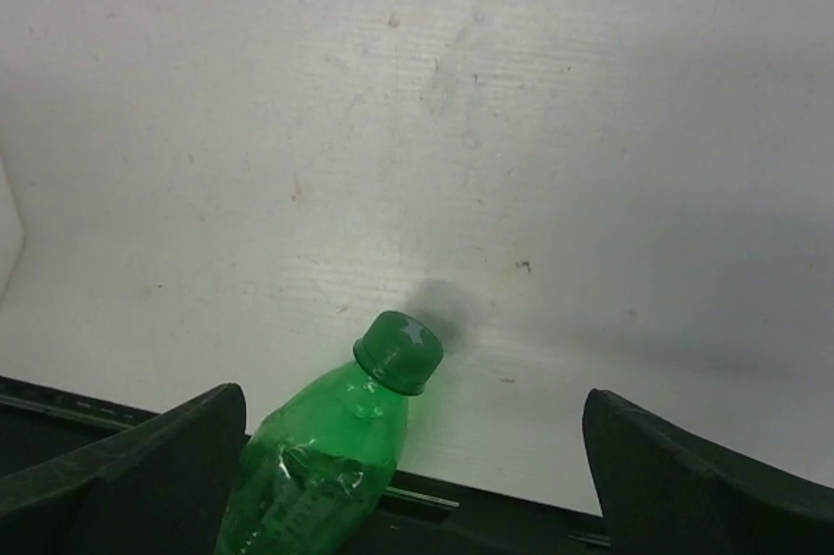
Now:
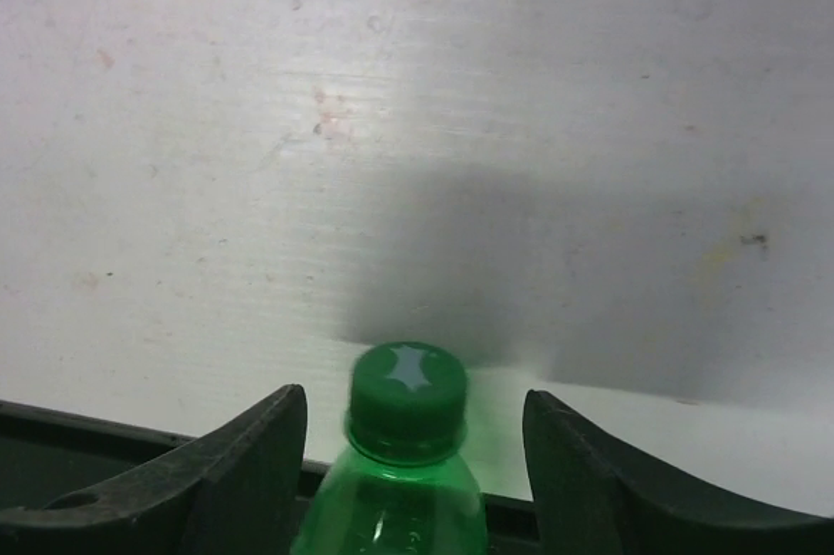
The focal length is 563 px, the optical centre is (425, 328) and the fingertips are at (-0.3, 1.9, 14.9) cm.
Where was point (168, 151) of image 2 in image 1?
[212, 207]
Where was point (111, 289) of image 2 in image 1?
[159, 297]
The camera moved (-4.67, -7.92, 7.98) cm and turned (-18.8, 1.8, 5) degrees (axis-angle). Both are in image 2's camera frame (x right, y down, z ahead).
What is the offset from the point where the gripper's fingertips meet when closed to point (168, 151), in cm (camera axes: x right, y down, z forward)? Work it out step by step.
In image 1: (212, 207)
Lens distortion: small
Without the rotation = (212, 207) rotated by (18.8, -1.8, -5) degrees = (141, 12)
Disparity in y = 12 - 151 = -139 px
Pixels from centre = 12 - 328 = -316 px
Depth = (focal length · move down - pixels from centre · move ahead) / disparity = (563 · (-7.92) - (-316) · 7.98) / (-139) = (-4458.96 - (-2521.68)) / (-139) = -1937.28 / (-139) = 13.9 cm
Right of the camera = (x - centre x) · depth / focal length = (168 - 425) · 13.9 / 563 = -6.3 cm
Down from the camera = (y - centre y) · depth / focal length = (151 - 328) · 13.9 / 563 = -4.4 cm
From the fingertips = (right, down, depth) - fingertips = (-6.3, -4.4, 13.9) - (-0.3, 1.9, 14.9) = (-6.0, -6.3, -1.0) cm
Would the fingertips close on that exact spot? no
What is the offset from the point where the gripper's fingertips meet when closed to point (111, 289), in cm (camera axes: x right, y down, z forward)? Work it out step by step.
In image 1: (159, 297)
Lens distortion: small
Without the rotation = (159, 297) rotated by (18.8, -1.8, -5) degrees = (107, 126)
Disparity in y = 126 - 289 = -163 px
Pixels from centre = 126 - 328 = -202 px
Depth = (focal length · move down - pixels from centre · move ahead) / disparity = (563 · (-7.92) - (-202) · 7.98) / (-163) = (-4458.96 - (-1611.96)) / (-163) = -2847 / (-163) = 17.5 cm
Right of the camera = (x - centre x) · depth / focal length = (111 - 425) · 17.5 / 563 = -9.8 cm
Down from the camera = (y - centre y) · depth / focal length = (289 - 328) · 17.5 / 563 = -1.2 cm
From the fingertips = (right, down, depth) - fingertips = (-9.8, -1.2, 17.5) - (-0.3, 1.9, 14.9) = (-9.5, -3.1, 2.6) cm
Would the fingertips close on that exact spot? no
